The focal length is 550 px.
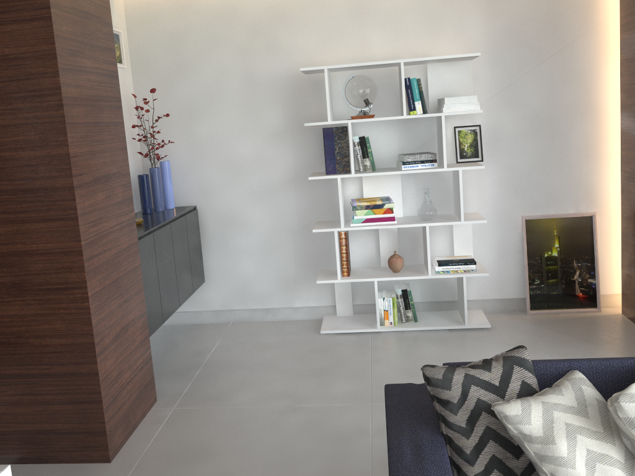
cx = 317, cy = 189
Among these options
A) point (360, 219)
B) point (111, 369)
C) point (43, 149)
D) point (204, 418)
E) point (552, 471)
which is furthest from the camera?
point (360, 219)

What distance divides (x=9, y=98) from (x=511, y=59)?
9.93 feet

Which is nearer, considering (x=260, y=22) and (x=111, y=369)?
(x=111, y=369)

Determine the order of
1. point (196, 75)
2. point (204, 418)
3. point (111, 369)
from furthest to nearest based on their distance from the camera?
point (196, 75) → point (204, 418) → point (111, 369)

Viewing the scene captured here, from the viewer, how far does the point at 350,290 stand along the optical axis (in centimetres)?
402

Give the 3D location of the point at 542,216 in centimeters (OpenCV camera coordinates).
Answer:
(158, 19, 384)

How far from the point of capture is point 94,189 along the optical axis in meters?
2.50

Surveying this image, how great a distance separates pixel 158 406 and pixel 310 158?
1.89 m

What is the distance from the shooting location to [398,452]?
158cm

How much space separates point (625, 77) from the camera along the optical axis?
3497 mm

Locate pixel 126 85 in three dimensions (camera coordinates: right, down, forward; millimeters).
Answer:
(-1359, -737, 3904)

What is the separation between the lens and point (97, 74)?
2593mm

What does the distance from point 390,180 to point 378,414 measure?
1.67 m

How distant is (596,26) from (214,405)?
11.1 ft

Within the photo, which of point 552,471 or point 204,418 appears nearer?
point 552,471

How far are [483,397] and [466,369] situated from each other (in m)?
0.09

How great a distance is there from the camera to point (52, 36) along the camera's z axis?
2.26 meters

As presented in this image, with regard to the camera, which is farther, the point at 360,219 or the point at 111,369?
the point at 360,219

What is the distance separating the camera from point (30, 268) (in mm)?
2403

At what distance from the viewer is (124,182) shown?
2.81 m

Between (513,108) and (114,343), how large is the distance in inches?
114

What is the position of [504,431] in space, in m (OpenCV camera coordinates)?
(0.56, 0.73, 1.64)

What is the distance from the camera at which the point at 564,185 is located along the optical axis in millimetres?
3810
